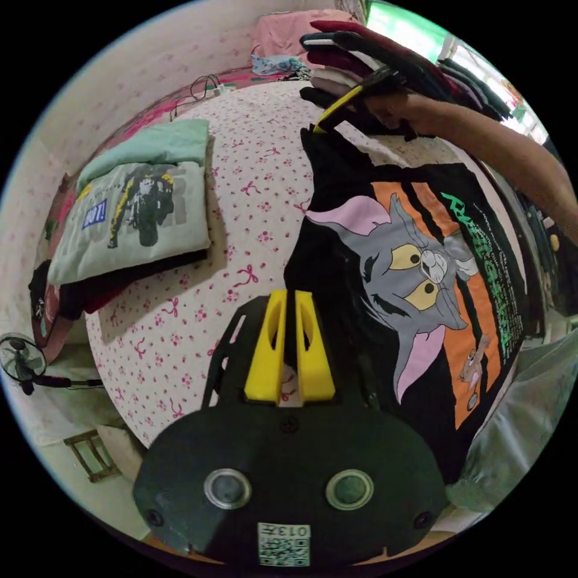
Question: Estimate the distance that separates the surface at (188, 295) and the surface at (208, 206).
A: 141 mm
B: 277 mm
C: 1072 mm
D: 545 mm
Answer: A: 141 mm

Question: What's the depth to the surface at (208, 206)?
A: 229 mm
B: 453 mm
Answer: A: 229 mm

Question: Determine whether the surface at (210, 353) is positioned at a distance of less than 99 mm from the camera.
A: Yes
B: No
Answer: B: No

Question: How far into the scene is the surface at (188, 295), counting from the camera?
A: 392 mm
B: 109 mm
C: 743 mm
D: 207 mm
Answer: D: 207 mm

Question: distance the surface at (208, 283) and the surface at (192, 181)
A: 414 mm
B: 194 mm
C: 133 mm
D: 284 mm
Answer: C: 133 mm

